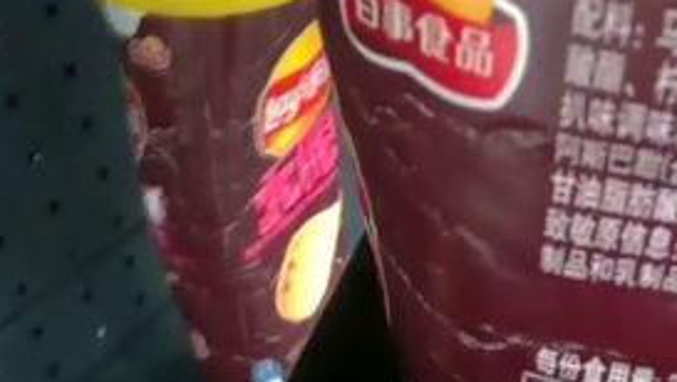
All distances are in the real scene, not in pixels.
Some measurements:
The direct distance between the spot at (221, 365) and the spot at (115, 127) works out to 0.111 metres.
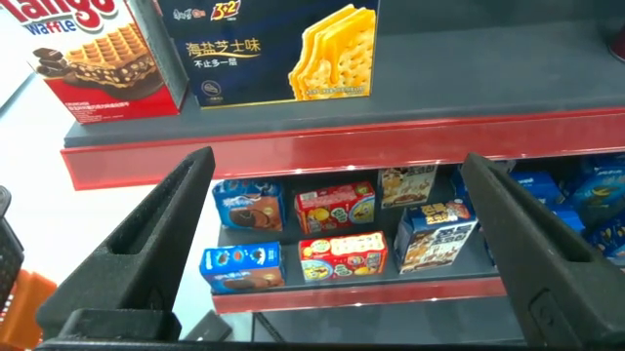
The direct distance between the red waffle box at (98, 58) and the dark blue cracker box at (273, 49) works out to 0.134 metres.
